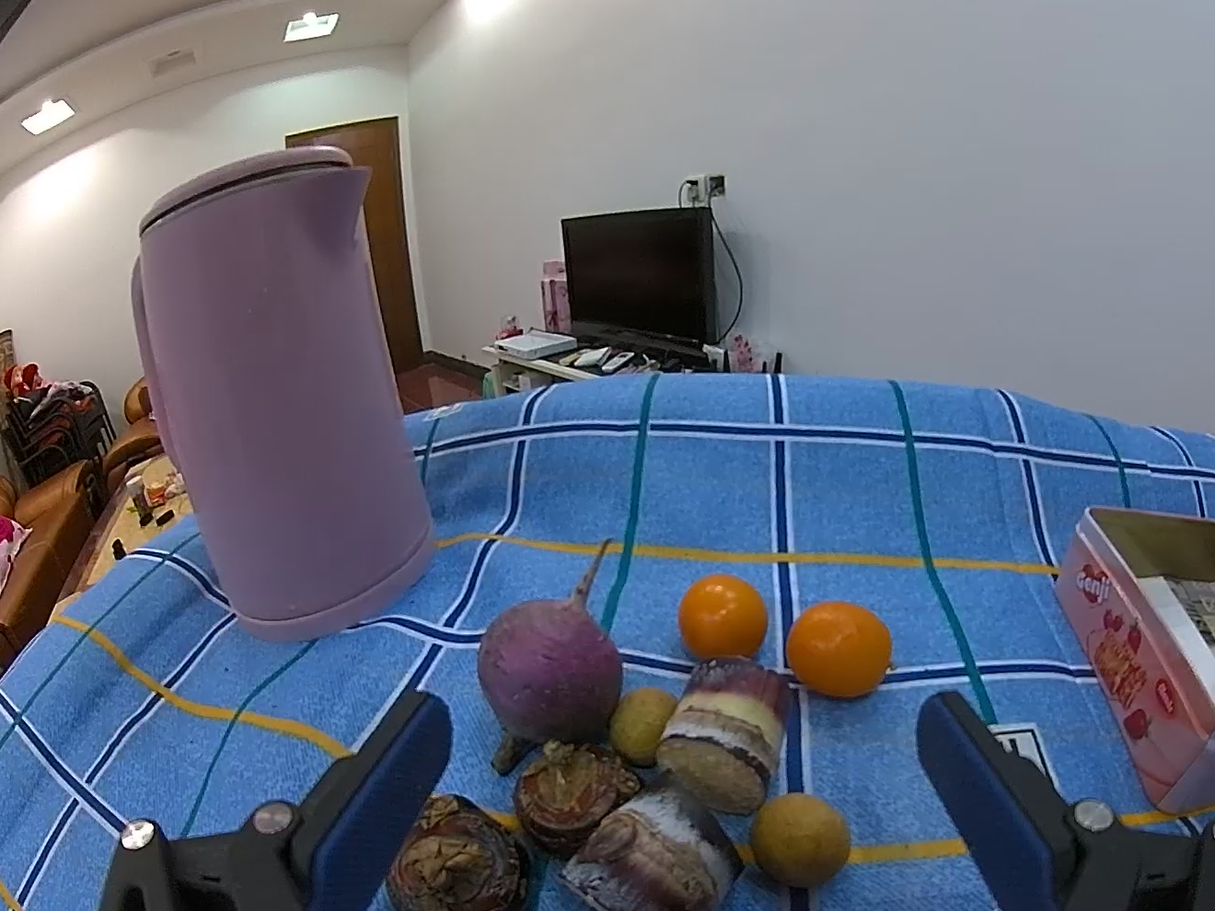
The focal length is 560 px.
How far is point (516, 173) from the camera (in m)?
2.320
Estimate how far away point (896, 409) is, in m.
0.322
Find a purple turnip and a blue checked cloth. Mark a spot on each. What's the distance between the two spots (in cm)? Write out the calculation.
Purple turnip: at (547, 664), depth ≈ 16.7 cm
Blue checked cloth: at (909, 486), depth ≈ 30.0 cm
Difference across the image ≈ 18.4 cm
Depth difference = 30.0 − 16.7 = 13.3 cm
Straight-line distance = √(difference across the image² + depth difference²) = √(18.4² + 13.3²) = 22.7 cm
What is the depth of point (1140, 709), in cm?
15.9
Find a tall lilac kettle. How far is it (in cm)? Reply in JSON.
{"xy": [265, 362], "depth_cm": 18.4}
